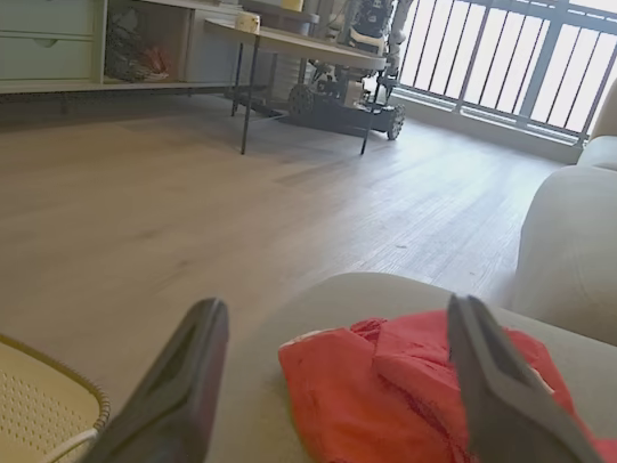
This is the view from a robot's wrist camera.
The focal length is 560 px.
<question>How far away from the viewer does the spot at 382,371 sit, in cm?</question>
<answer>32.7 centimeters</answer>
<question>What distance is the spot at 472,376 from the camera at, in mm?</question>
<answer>87 millimeters</answer>
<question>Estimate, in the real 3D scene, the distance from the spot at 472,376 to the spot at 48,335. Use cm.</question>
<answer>104.4 centimeters</answer>
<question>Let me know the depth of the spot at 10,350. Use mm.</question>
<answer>698 millimeters</answer>
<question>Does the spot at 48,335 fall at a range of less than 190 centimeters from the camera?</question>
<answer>Yep</answer>
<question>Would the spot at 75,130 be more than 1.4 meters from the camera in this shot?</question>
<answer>Yep</answer>
